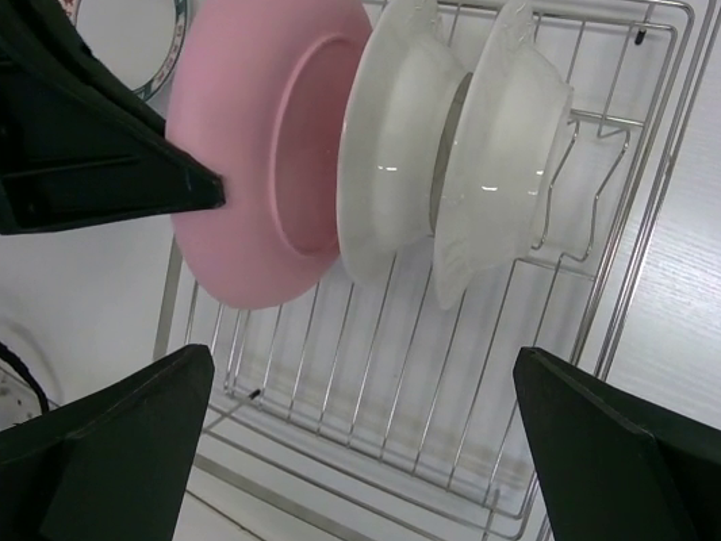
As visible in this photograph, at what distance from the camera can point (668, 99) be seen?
1.192ft

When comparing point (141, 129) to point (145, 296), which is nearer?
point (141, 129)

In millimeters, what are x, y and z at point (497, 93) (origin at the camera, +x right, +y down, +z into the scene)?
(63, -82, 246)

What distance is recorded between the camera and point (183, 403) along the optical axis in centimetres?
12.6

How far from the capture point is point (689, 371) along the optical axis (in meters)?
0.37

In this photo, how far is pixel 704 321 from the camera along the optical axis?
0.36m

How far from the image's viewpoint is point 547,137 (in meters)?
0.26

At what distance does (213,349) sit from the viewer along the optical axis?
517 millimetres

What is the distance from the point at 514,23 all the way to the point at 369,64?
0.238 feet

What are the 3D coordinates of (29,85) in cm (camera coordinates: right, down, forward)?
(-12.3, -6.8, 19.8)

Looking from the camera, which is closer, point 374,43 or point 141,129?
point 141,129

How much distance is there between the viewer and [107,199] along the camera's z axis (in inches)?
8.66

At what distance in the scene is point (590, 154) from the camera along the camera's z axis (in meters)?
0.38

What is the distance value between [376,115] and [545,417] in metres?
0.19

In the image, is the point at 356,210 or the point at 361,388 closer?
the point at 356,210

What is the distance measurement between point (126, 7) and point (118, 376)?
381 millimetres

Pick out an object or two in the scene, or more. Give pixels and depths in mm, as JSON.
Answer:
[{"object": "rack", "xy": [631, 221], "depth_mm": 375}, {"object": "pink plate", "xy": [264, 153], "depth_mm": 237}, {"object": "patterned plate", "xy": [129, 4], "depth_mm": 534}]

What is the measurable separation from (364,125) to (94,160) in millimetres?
122
